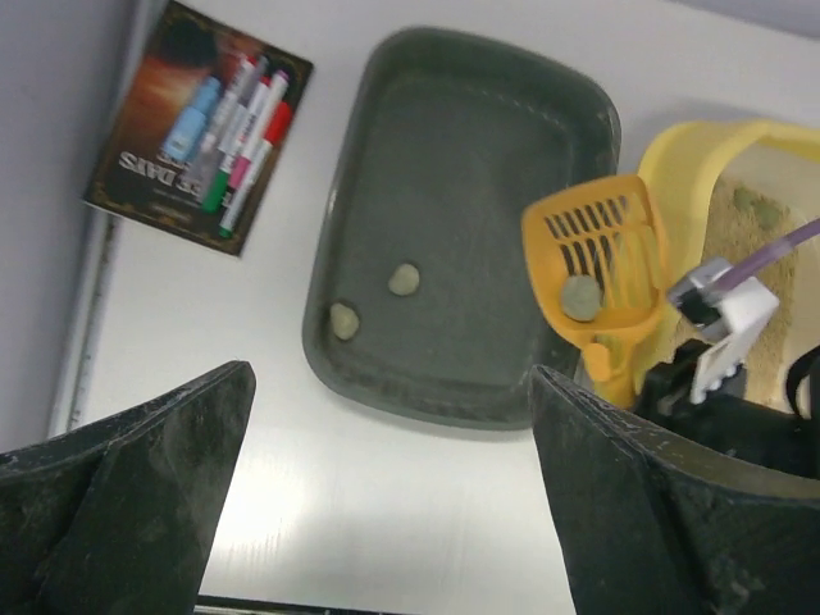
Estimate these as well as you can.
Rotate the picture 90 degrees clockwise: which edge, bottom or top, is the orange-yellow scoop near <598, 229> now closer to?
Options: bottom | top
bottom
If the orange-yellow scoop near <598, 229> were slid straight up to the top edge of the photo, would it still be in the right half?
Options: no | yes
yes
